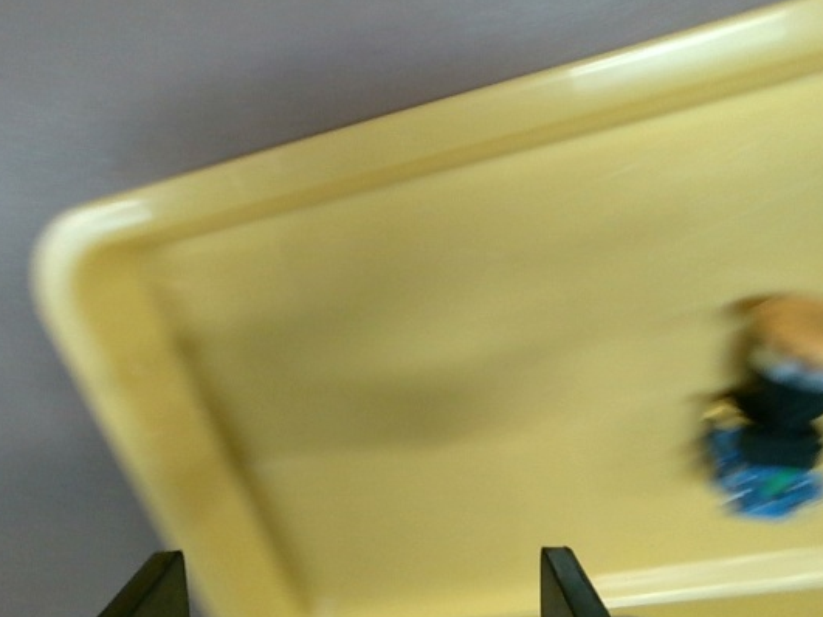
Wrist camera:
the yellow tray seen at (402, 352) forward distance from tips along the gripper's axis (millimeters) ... 80
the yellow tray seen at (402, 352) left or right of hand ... right
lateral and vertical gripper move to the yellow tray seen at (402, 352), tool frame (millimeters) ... 11 right, 46 up
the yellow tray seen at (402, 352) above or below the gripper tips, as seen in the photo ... above
